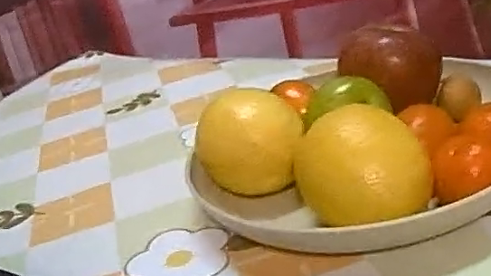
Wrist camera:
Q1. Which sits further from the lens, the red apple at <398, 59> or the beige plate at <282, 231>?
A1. Farther: the red apple

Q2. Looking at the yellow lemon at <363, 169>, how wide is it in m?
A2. Around 0.058 m, I'd say.

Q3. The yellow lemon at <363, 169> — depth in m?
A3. Depth: 0.279 m.

